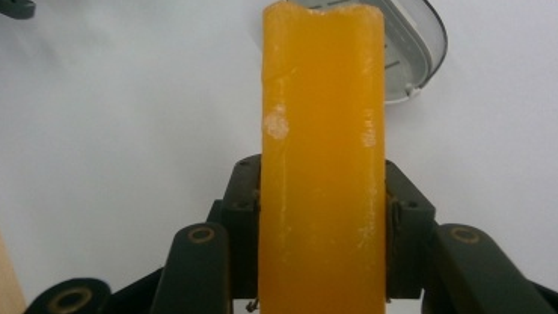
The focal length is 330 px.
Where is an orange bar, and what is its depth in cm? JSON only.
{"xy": [321, 242], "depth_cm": 7.5}
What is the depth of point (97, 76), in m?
0.26
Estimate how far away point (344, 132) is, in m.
0.08
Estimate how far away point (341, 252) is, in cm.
7.5
